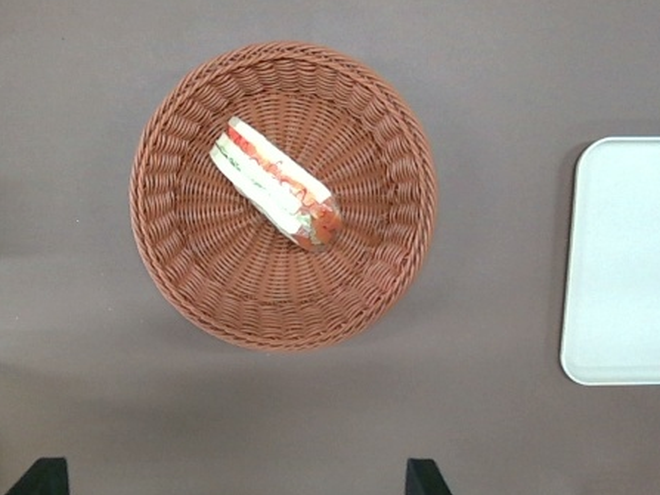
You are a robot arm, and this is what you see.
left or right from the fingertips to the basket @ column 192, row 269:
left
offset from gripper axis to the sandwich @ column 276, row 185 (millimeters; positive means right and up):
[7, 81]
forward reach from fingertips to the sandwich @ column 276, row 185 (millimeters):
349
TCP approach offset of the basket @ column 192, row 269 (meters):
0.435
